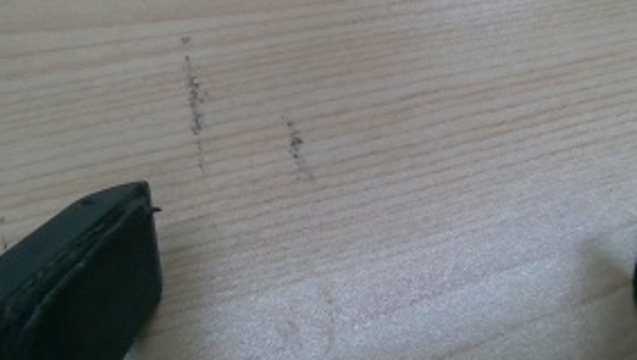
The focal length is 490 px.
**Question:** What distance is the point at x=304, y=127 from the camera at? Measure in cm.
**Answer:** 11.2cm

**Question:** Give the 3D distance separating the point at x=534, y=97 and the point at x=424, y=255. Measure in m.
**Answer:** 0.048m

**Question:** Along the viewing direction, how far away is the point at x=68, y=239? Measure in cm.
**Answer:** 6.7cm

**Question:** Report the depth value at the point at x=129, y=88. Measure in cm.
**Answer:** 12.0cm

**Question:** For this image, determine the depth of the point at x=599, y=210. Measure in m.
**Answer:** 0.099m

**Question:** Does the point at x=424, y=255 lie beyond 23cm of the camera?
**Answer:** no

